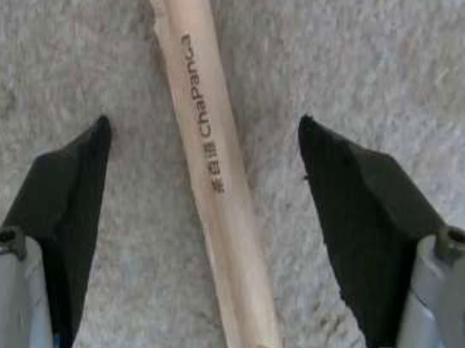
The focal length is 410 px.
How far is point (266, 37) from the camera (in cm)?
12.9
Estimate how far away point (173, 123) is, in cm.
13.0
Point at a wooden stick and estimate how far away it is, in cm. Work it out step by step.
Pixel: (200, 136)
Edge pixels: (181, 138), (235, 125)
Size in pixels = √((235 - 181)² + (138 - 125)²) = 56 px
Physical size ≈ 1.6 cm
Depth = focal length · physical size / size in pixels = 410 · 1.6 / 56 = 11.7 cm
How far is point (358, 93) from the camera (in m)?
0.137
